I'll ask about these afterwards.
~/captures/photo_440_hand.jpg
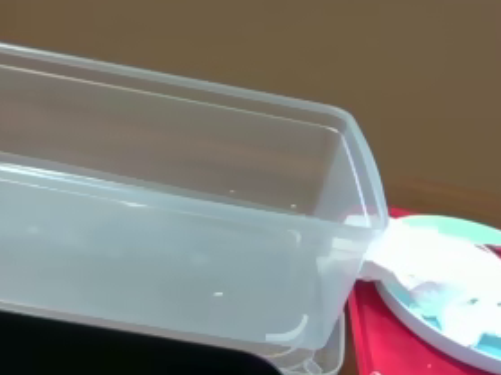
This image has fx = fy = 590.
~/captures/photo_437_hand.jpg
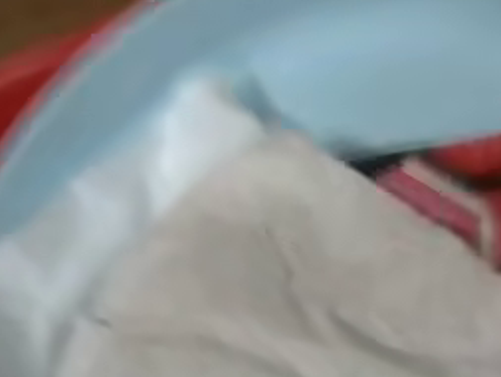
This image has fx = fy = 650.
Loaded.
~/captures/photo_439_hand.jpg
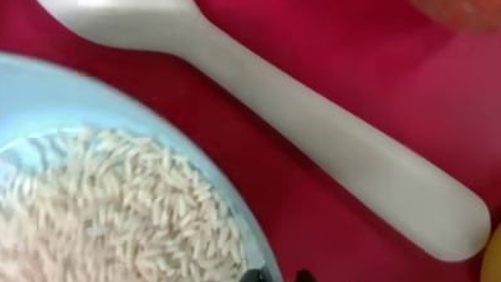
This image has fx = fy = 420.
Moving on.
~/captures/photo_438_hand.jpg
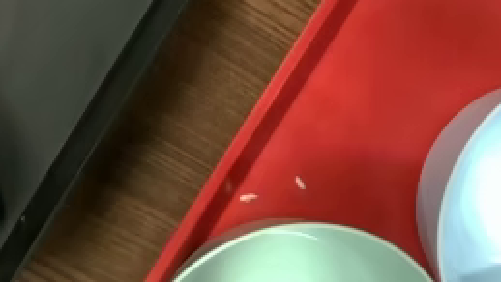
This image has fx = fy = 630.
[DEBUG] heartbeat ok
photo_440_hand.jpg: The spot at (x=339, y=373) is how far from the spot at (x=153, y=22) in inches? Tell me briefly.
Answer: That's roughly 15.3 inches.
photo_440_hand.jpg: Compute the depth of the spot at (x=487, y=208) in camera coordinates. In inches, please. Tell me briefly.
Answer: Around 23.3 inches.
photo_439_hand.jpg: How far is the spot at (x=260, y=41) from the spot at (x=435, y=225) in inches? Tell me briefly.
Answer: About 2.9 inches.
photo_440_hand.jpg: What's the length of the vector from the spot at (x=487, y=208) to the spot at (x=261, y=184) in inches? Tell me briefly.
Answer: 10.2 inches or so.
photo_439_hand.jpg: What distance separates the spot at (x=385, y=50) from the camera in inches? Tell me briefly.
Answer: Roughly 4.6 inches.
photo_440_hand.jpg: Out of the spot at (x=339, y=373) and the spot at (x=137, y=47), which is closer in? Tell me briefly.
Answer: Pretty sure it's the spot at (x=339, y=373).
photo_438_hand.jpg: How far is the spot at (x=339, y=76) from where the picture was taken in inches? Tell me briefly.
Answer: It's 10.1 inches away.
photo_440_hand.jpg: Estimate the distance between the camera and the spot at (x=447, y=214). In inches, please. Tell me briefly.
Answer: About 22.1 inches.
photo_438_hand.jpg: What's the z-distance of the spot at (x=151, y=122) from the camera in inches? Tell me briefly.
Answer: Its depth is about 9.8 inches.
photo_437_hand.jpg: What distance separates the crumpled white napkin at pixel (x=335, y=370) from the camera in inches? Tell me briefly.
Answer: Roughly 3.8 inches.
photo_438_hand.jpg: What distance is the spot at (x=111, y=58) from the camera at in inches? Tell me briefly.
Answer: The depth is 9.5 inches.
